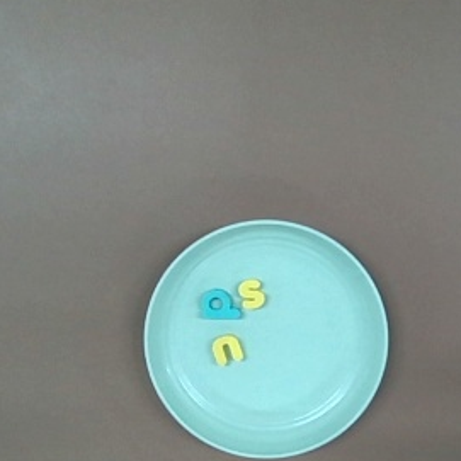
Could you tell me whether the blue plate near (305,378) would fit into a gap 8.7 centimeters wide? Write 1 for yes and 0 for no.

0

Range to the blue plate near (305,378) in centimetres? Leave out the unit.

56.3

